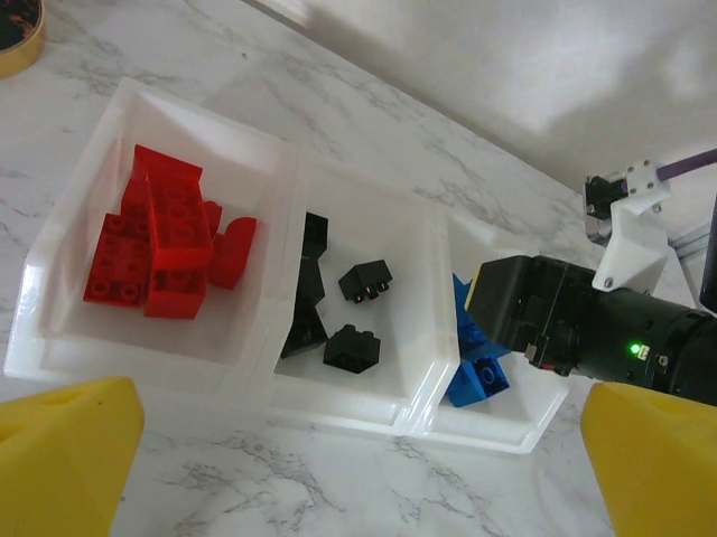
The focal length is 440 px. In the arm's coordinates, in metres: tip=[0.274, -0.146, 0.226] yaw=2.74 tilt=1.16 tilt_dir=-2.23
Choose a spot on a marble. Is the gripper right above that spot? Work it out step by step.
Marble: pixel (213, 476)
Going straight down, the gripper lands at: (176, 488)
Offset right in the image ≈ 0.020 m
Offset up in the image ≈ 0.009 m
Image right, in the arm's axes = (cos(yaw), sin(yaw)) = (cos(2.74), sin(2.74)) = (-0.920, 0.391)
Image up, in the arm's axes = (-sin(yaw), cos(yaw)) = (-0.391, -0.920)
Move = offset right × image right + offset up × image up = 0.020 × (-0.920, 0.391) + 0.009 × (-0.391, -0.920) = (-0.022, 0.000) m
New position = tip + move = (0.274, -0.146) + (-0.022, 0.000) = (0.252, -0.146) m
Distance to move = √((-0.022)² + 0.000²) = 0.022 m
Lined up (within 0.02 m)? 0.022 ≥ 0.02, so no
